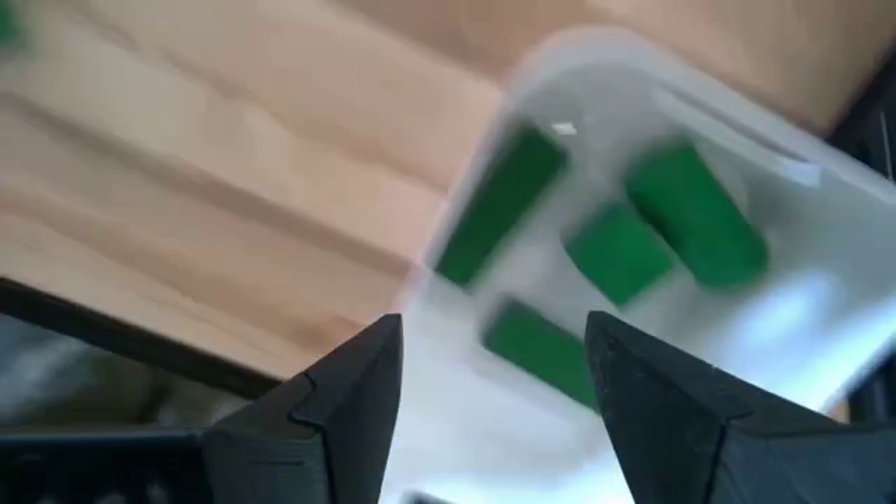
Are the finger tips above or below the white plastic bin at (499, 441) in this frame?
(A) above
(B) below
A
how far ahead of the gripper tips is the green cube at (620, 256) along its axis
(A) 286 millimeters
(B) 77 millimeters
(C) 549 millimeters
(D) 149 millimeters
B
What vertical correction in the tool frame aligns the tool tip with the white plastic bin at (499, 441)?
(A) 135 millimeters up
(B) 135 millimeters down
B
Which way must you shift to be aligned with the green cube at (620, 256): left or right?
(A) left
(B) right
B
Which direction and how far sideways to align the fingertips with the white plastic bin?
14 millimeters to the right
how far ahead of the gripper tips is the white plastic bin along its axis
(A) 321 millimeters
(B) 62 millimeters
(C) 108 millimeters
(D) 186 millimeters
C
